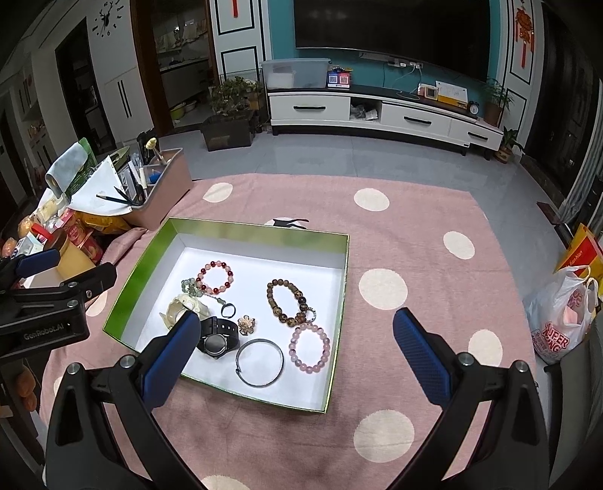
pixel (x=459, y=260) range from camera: 332 mm
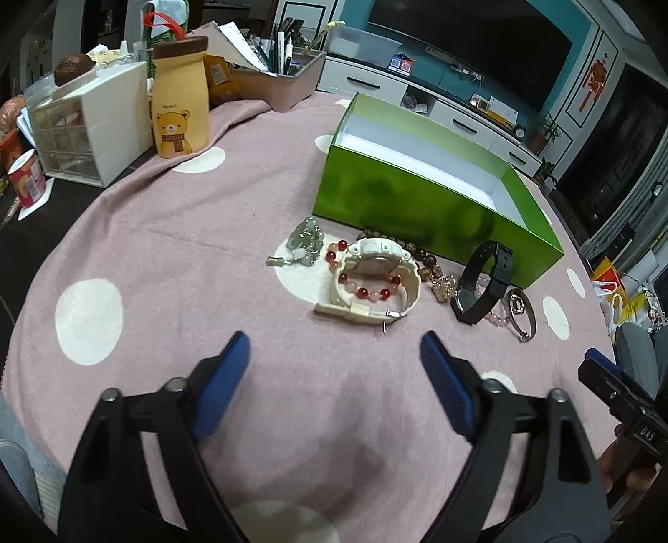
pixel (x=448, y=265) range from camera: 241 mm
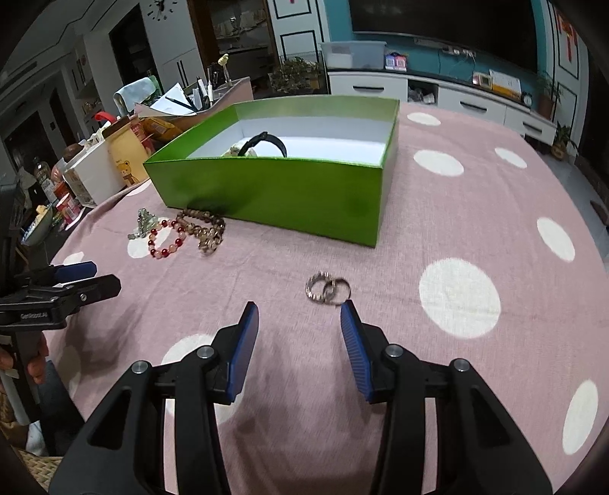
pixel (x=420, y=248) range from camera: 178 mm
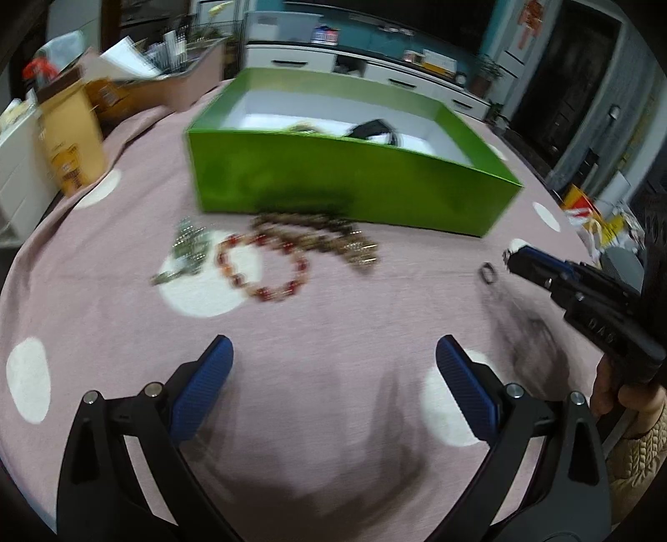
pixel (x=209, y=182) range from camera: 161 mm
